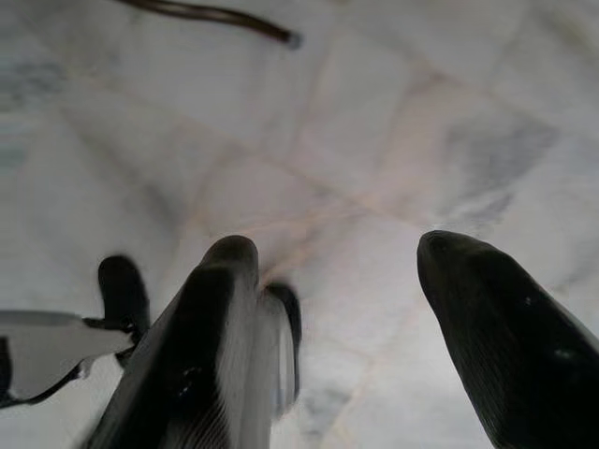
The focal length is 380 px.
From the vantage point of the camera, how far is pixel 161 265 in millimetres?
644

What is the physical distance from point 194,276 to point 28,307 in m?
0.758

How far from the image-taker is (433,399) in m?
0.629

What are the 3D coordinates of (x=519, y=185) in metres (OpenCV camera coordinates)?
(0.370, -0.060, 0.632)

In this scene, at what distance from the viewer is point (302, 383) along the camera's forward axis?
63.6cm

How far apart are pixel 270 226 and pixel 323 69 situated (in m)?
0.281

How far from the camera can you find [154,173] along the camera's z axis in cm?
65.3

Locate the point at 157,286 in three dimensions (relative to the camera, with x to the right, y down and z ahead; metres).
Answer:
(-0.242, 0.111, 0.644)

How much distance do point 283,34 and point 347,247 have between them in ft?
1.193

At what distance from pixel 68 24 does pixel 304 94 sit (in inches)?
22.65

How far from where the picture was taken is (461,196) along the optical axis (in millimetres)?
633

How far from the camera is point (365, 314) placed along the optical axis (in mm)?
633

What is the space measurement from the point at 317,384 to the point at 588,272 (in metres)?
0.491

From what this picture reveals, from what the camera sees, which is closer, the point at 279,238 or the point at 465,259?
the point at 465,259

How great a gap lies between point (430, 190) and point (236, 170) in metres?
0.330

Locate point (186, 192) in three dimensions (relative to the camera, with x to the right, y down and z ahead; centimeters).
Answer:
(-19.3, -5.0, 64.5)

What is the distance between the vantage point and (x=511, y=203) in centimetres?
63.2

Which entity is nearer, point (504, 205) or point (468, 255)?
point (468, 255)

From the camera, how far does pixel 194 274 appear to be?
7.4 centimetres

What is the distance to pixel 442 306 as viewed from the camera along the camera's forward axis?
0.086m
